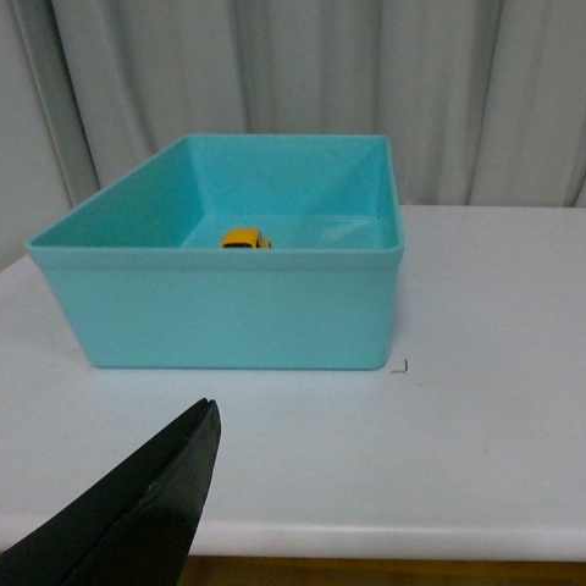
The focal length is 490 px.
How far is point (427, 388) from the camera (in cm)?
35.3
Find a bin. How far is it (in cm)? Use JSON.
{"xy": [242, 310], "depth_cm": 33.9}
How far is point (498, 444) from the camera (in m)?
0.307
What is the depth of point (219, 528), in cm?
26.1
